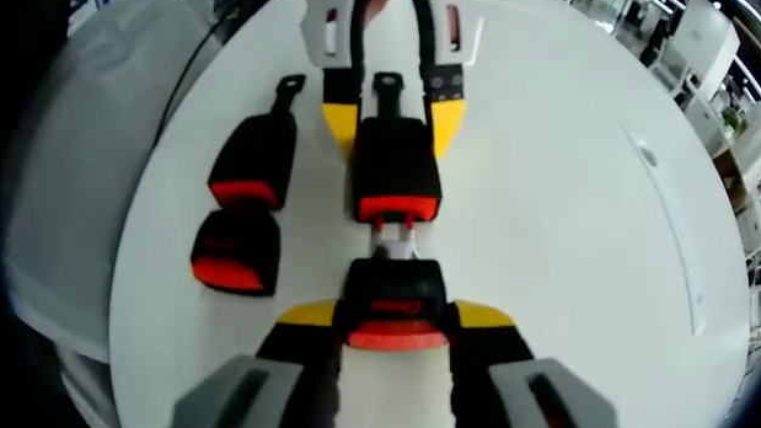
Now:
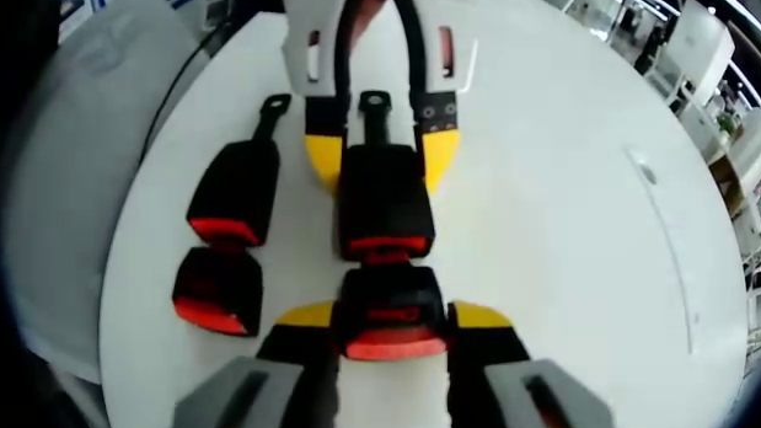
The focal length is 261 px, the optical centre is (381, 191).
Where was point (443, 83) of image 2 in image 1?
[450, 56]
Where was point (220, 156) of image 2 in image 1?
[240, 128]
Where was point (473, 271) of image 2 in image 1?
[480, 234]
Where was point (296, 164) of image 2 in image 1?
[313, 135]
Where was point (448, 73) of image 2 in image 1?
[455, 47]
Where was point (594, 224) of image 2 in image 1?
[595, 199]
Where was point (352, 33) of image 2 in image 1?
[366, 11]
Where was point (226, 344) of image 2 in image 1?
[243, 305]
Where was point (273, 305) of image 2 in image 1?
[290, 267]
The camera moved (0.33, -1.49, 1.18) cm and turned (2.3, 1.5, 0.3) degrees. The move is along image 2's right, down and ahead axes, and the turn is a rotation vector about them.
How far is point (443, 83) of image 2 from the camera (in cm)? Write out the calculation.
In image 1: (450, 56)
Lens distortion: too large to triangulate
Estimated depth ≈ 11.7 cm
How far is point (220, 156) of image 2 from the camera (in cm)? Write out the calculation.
In image 1: (240, 128)
Lens distortion: too large to triangulate
Estimated depth ≈ 15.3 cm
